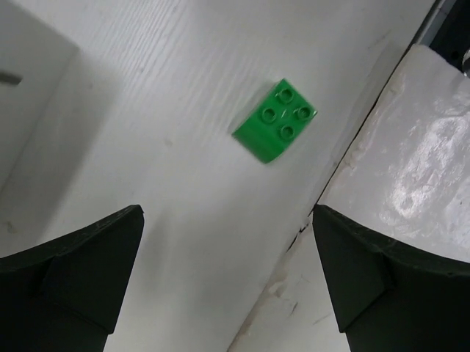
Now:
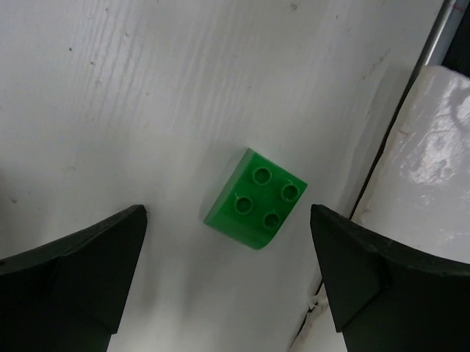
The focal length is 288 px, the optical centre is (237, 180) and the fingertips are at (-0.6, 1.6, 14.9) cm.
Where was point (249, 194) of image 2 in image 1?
[274, 107]
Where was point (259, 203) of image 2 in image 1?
[280, 116]
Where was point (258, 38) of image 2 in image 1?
out of view
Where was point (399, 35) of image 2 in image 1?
[398, 22]
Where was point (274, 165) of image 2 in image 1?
[296, 91]
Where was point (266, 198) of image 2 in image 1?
[286, 113]
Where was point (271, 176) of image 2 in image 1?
[293, 97]
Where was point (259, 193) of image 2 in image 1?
[282, 108]
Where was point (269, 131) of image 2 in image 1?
[295, 71]
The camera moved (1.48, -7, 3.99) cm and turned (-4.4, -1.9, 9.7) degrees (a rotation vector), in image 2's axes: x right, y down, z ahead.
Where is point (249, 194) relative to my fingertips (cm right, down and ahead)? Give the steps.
In image 1: (274, 107)
Lens distortion: small
With the camera's turn undone = (274, 107) rotated by (4.4, 1.9, -9.7) degrees = (270, 76)
Shift in y = 76 - 194 = -118 px
Pixels from centre = 76 - 180 = -104 px
Depth = (focal length · move down - pixels from centre · move ahead) / shift = (288 · (-7) - (-104) · 3.99) / (-118) = (-2016 - (-414.96)) / (-118) = -1601.04 / (-118) = 13.6 cm
Right of the camera = (x - centre x) · depth / focal length = (249 - 237) · 13.6 / 288 = 0.6 cm
Down from the camera = (y - centre y) · depth / focal length = (194 - 180) · 13.6 / 288 = 0.7 cm
From the fingertips = (right, down, depth) - fingertips = (0.6, 0.7, 13.6) - (-0.6, 1.6, 14.9) = (1.2, -0.9, -1.3) cm
If I closed now, would that point be between the fingertips? maybe
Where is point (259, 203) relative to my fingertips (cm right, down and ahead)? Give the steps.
In image 1: (280, 116)
Lens distortion: small
With the camera's turn undone = (280, 116) rotated by (4.4, 1.9, -9.7) degrees = (277, 85)
Shift in y = 85 - 203 = -118 px
Pixels from centre = 85 - 180 = -95 px
Depth = (focal length · move down - pixels from centre · move ahead) / shift = (288 · (-7) - (-95) · 3.99) / (-118) = (-2016 - (-379.05)) / (-118) = -1636.95 / (-118) = 13.9 cm
Right of the camera = (x - centre x) · depth / focal length = (259 - 237) · 13.9 / 288 = 1.1 cm
Down from the camera = (y - centre y) · depth / focal length = (203 - 180) · 13.9 / 288 = 1.1 cm
From the fingertips = (right, down, depth) - fingertips = (1.1, 1.1, 13.9) - (-0.6, 1.6, 14.9) = (1.7, -0.5, -1.0) cm
If I closed now, would that point be between the fingertips? maybe
